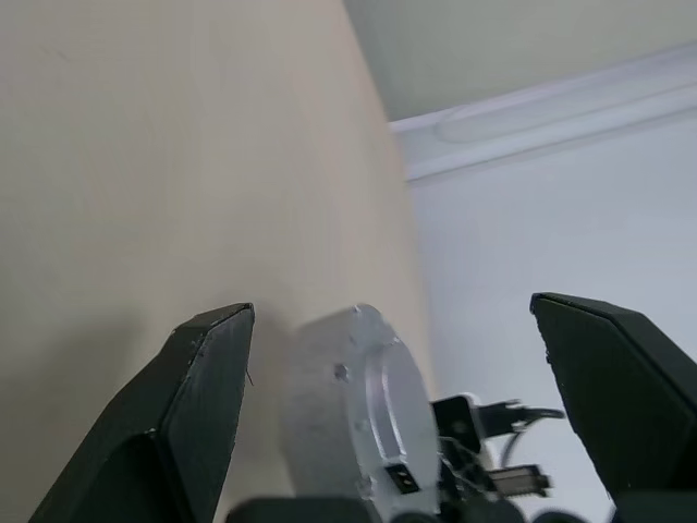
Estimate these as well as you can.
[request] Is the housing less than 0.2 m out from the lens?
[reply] yes
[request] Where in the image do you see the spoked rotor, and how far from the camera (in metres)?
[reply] not in the image
